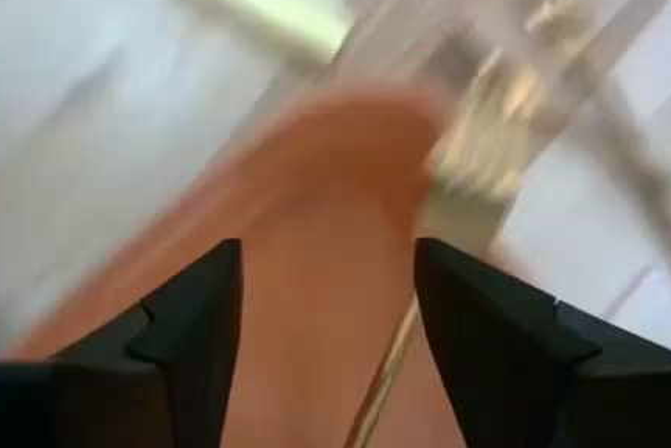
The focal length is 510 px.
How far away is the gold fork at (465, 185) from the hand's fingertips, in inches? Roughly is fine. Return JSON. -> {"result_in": 5}
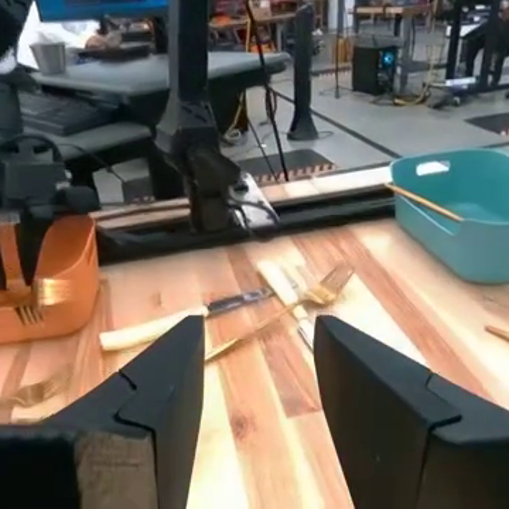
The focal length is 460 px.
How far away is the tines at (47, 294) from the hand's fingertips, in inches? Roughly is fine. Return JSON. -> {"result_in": 14}
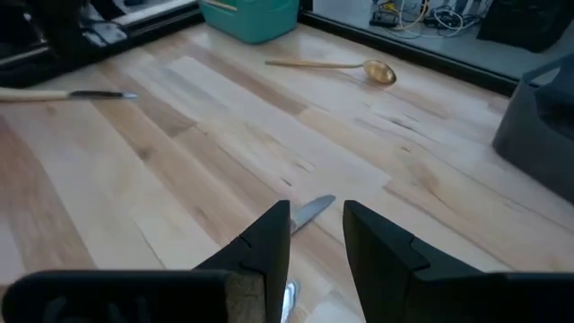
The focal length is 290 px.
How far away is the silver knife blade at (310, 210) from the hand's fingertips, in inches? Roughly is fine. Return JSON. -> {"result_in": 7}
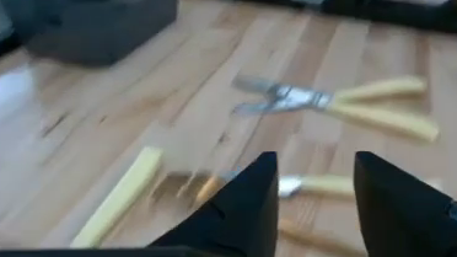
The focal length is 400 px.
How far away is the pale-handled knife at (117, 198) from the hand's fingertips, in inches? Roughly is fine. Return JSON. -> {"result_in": 10}
